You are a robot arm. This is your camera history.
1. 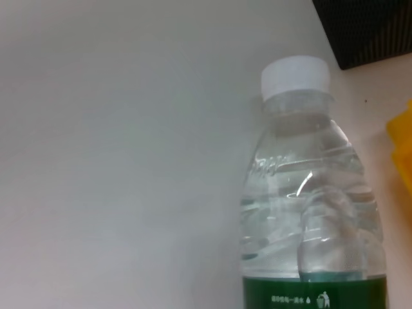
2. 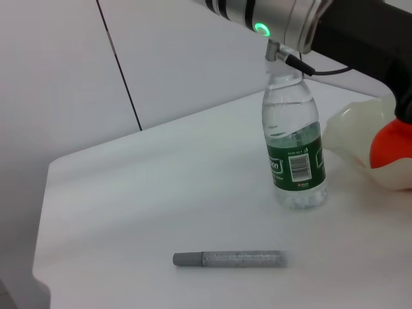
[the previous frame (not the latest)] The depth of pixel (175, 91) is 21.4 cm.
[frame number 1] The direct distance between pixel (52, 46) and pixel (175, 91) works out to 7.2 cm.
